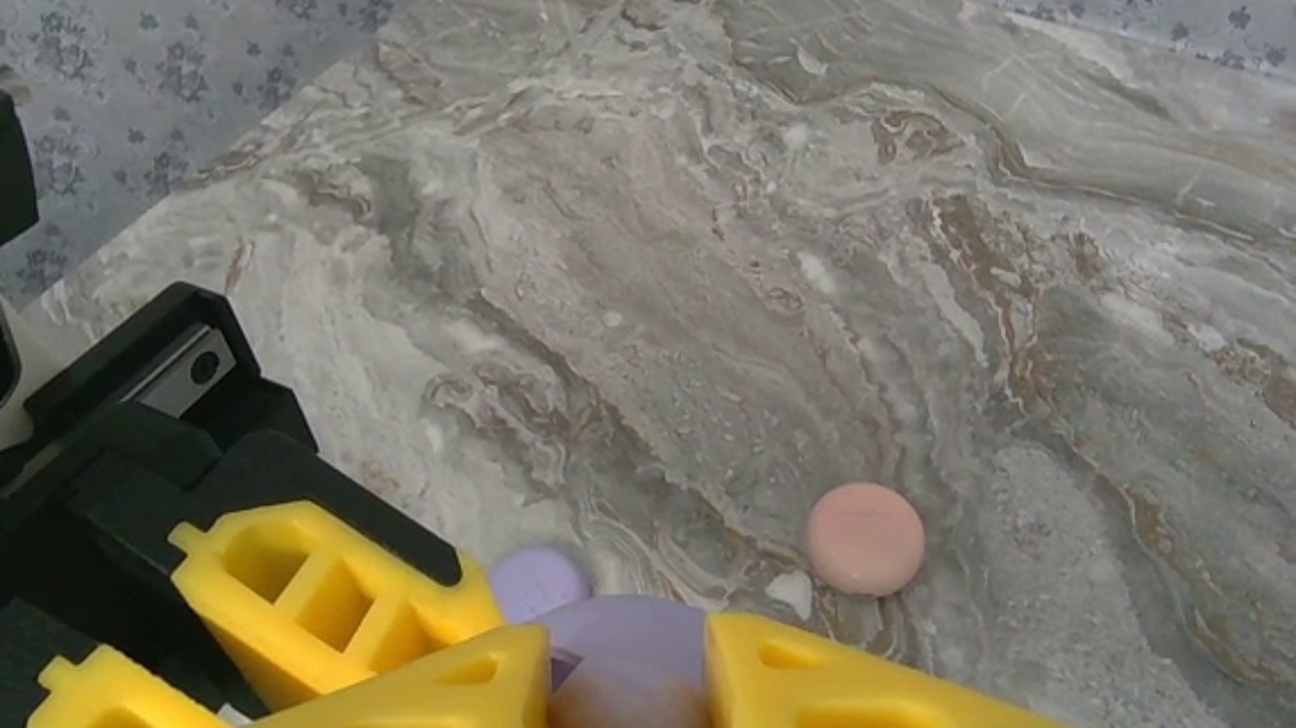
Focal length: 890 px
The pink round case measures 5 centimeters across.
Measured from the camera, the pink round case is 37 centimeters away.
